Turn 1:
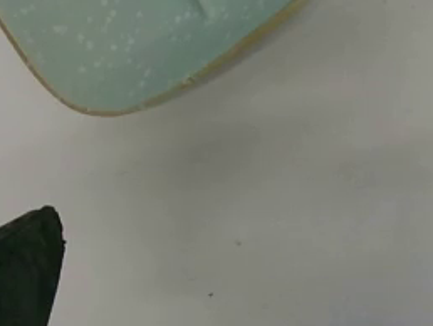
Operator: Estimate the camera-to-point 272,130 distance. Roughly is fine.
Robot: 9 inches
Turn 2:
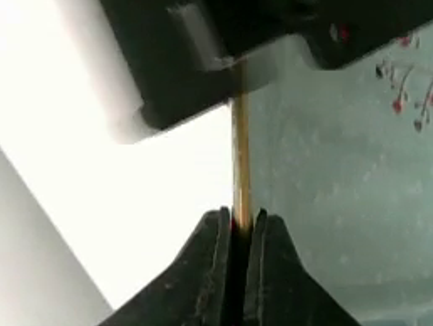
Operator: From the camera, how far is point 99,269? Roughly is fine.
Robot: 26 inches
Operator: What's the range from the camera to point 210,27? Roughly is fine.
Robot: 4 inches
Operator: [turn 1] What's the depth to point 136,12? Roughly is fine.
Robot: 10 inches
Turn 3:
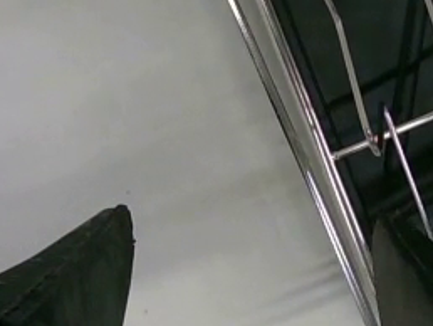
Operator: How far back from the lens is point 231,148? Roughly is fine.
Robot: 12 inches
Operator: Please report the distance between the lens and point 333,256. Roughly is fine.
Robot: 13 inches
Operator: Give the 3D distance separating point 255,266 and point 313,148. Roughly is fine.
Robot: 3 inches
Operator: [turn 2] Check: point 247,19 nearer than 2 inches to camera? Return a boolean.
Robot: False
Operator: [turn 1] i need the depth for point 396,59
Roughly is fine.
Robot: 8 inches
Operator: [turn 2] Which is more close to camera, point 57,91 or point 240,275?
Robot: Point 240,275
